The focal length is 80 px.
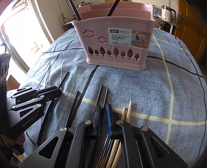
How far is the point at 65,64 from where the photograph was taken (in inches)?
8.01

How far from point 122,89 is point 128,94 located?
14mm

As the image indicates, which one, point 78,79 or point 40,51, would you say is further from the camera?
point 40,51

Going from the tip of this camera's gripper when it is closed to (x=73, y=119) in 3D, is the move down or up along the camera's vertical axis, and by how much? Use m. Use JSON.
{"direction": "down", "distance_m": 0.020}

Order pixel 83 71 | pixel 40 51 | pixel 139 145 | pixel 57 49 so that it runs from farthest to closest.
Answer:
pixel 40 51 → pixel 57 49 → pixel 83 71 → pixel 139 145

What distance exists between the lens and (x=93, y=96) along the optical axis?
0.140 metres

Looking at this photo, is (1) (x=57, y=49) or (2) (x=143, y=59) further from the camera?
(1) (x=57, y=49)

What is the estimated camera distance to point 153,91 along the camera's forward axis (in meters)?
0.125

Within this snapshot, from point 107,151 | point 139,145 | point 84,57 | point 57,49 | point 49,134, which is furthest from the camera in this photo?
point 57,49

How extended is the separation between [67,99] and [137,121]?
0.131 meters

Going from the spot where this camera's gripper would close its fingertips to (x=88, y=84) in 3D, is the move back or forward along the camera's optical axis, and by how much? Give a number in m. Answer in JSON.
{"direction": "forward", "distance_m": 0.026}

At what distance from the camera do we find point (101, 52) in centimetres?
15.6

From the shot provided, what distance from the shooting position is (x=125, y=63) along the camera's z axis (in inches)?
6.23

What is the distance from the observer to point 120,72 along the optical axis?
15.7cm

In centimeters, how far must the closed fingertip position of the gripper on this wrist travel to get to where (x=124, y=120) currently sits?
3.9

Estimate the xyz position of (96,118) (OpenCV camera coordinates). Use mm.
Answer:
(-8, 36, 88)

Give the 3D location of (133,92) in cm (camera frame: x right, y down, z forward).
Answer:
(5.3, 1.0, 13.2)

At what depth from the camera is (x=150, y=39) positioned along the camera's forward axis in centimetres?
9.5

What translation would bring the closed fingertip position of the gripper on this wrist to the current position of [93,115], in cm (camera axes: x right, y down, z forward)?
(-1.3, -0.1, -3.5)

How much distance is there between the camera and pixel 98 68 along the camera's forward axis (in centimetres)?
17.3

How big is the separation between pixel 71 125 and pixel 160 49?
1.002ft

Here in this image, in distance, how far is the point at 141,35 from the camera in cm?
9.4

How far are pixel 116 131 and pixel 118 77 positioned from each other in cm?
10.6

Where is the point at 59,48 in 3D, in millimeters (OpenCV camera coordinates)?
(-183, -162, 274)

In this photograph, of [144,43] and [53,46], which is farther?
[53,46]

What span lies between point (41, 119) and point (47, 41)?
4.888 ft

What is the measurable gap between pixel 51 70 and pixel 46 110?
0.413ft
